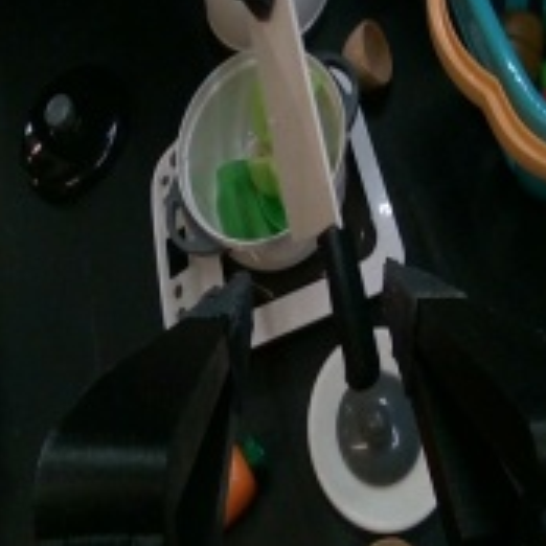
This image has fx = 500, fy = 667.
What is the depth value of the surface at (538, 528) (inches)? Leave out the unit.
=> 2.8
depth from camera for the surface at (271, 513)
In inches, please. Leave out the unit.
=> 12.9
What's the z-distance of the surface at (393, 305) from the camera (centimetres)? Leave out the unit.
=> 13.1
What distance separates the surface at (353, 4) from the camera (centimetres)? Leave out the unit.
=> 42.8
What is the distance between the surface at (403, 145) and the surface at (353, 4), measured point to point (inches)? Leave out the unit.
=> 4.6
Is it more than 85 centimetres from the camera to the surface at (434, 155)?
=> no
